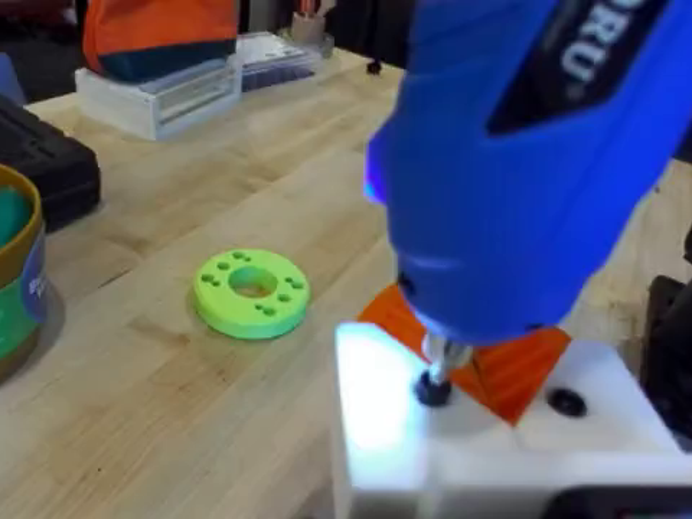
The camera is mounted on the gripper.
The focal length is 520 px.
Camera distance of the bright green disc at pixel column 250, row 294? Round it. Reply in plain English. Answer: The camera is 0.41 m from the bright green disc at pixel column 250, row 294.
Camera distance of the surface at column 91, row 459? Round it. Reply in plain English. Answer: The camera is 0.28 m from the surface at column 91, row 459.
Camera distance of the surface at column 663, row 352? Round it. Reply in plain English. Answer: The camera is 0.42 m from the surface at column 663, row 352.
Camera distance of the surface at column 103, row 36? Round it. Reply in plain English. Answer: The camera is 0.54 m from the surface at column 103, row 36.
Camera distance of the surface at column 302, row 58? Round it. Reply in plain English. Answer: The camera is 0.83 m from the surface at column 302, row 58.
